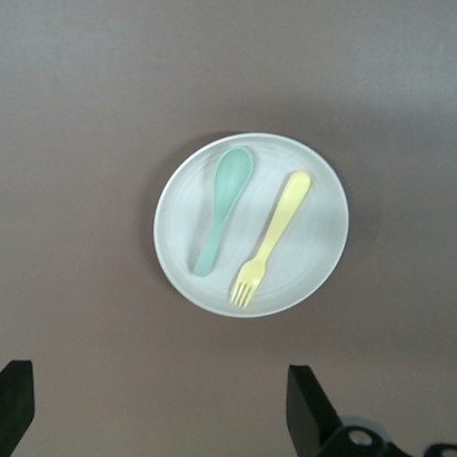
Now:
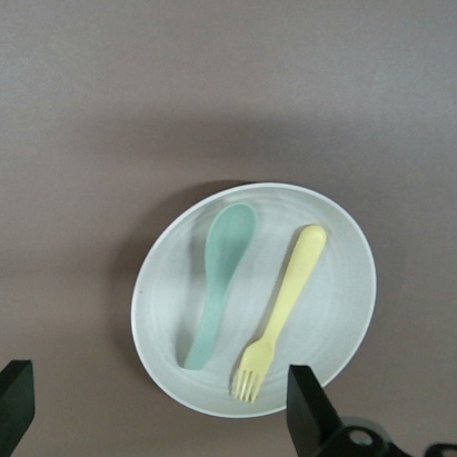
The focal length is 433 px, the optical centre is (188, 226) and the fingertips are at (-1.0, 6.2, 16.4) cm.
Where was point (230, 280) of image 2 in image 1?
[230, 209]
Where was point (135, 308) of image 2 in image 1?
[157, 222]
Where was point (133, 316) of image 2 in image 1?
[156, 229]
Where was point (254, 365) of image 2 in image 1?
[248, 279]
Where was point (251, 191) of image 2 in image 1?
[250, 139]
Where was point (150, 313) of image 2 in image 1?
[169, 228]
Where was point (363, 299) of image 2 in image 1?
[338, 235]
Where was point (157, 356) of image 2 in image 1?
[173, 263]
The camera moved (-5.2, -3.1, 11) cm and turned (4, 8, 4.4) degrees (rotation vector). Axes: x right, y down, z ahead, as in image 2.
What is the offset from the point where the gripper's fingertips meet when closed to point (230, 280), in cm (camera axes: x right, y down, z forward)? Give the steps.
In image 1: (230, 209)
Lens distortion: small
Corrected for the turn = (230, 209) rotated by (-4, -8, -4.4) degrees = (169, 238)
Disparity in x = 169 - 230 = -61 px
Pixels from centre = 169 - 188 = -19 px
Depth = (focal length · move right - pixels from centre · move ahead) / disparity = (433 · (-5.2) - (-19) · 11) / (-61) = (-2251.6 - (-209)) / (-61) = -2042.6 / (-61) = 33.5 cm
Right of the camera = (x - centre x) · depth / focal length = (230 - 188) · 33.5 / 433 = 3.2 cm
Down from the camera = (y - centre y) · depth / focal length = (280 - 226) · 33.5 / 433 = 4.2 cm
Offset = (right, down, depth) - fingertips = (3.2, 4.2, 33.5) - (-1.0, 6.2, 16.4) = (4.2, -2.0, 17.1) cm
Would closing now pinch that exact spot? no
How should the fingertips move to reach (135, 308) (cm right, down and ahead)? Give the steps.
In image 1: (157, 222)
Lens distortion: small
Corrected for the turn = (157, 222) rotated by (-4, -8, -4.4) degrees = (96, 257)
Disparity in y = 257 - 308 = -51 px
Pixels from centre = 257 - 226 = 31 px
Depth = (focal length · move down - pixels from centre · move ahead) / disparity = (433 · (-3.1) - 31 · 11) / (-51) = (-1342.3 - 341) / (-51) = -1683.3 / (-51) = 33.0 cm
Right of the camera = (x - centre x) · depth / focal length = (135 - 188) · 33.0 / 433 = -4.0 cm
Down from the camera = (y - centre y) · depth / focal length = (308 - 226) · 33.0 / 433 = 6.2 cm
Offset = (right, down, depth) - fingertips = (-4.0, 6.2, 33.0) - (-1.0, 6.2, 16.4) = (-3.0, 0.0, 16.6) cm
Would closing now pinch that exact spot? no
